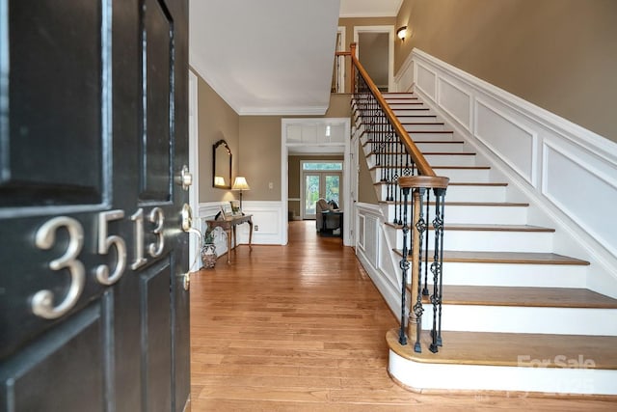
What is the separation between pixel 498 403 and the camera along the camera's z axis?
132 cm

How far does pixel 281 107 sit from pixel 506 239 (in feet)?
13.8

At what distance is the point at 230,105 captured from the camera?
473 centimetres

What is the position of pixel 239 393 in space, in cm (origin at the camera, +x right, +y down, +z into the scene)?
(-35, 96, 139)

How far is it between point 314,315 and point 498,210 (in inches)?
71.2

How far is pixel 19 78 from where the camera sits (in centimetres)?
33

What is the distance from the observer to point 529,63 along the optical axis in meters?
2.27

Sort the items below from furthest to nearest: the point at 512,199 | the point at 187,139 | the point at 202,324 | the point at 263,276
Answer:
the point at 263,276 > the point at 512,199 > the point at 202,324 > the point at 187,139

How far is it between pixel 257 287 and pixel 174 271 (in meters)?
2.19

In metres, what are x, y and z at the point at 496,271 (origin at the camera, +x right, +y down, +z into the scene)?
(1.28, 0.45, 1.84)

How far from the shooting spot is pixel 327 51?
9.98ft

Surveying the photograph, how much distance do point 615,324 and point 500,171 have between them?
4.94ft

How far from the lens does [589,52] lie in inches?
68.9

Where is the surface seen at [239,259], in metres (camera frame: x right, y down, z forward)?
(-1.05, 0.81, 4.12)

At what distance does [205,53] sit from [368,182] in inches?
97.5

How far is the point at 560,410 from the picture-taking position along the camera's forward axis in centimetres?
127

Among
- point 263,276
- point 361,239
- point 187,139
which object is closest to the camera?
point 187,139

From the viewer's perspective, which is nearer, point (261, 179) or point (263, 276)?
point (263, 276)

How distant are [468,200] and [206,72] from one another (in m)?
3.54

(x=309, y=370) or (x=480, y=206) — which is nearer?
(x=309, y=370)

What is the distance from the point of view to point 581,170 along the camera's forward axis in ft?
5.97

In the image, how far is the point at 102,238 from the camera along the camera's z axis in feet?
1.51

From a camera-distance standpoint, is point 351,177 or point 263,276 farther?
point 351,177
